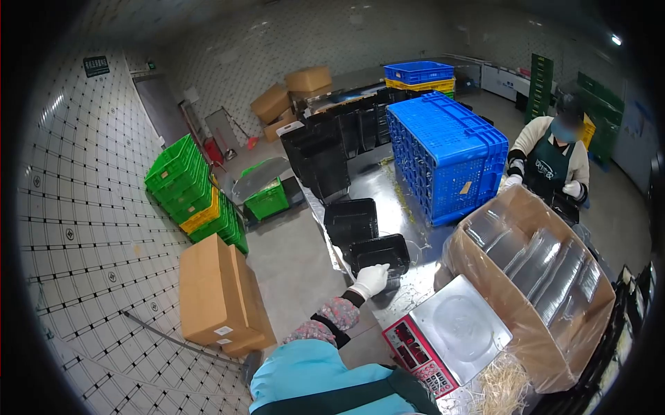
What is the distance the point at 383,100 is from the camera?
1192mm

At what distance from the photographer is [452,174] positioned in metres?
0.66

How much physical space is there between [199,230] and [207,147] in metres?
2.11

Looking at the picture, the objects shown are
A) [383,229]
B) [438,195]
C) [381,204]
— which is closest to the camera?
[438,195]

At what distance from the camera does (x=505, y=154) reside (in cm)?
58.9

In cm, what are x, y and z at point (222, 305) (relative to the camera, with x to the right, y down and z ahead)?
(-65.2, 55.5, 94.8)

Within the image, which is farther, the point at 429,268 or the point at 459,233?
the point at 429,268

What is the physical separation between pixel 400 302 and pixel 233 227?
1.62m

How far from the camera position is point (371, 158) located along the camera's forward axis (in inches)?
49.72

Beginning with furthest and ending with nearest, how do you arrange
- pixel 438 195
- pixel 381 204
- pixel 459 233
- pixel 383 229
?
1. pixel 381 204
2. pixel 383 229
3. pixel 438 195
4. pixel 459 233

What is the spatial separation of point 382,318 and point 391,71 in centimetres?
186.5

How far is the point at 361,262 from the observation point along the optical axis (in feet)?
2.42

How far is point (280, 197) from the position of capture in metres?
1.95

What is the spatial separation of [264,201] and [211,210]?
54.8 cm

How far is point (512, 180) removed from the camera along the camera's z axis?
0.80 metres

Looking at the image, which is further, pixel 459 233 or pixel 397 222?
pixel 397 222

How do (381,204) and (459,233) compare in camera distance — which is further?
(381,204)

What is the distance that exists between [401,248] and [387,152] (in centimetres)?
80.0

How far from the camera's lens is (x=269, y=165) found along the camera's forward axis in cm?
205.5

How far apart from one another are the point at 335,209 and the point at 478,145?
56.5 centimetres

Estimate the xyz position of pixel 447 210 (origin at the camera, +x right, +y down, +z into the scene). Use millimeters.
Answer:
(436, 23, 799)

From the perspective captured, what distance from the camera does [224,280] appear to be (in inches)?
42.89

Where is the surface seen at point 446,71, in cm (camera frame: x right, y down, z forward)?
(96.0, -122.0, 147.8)
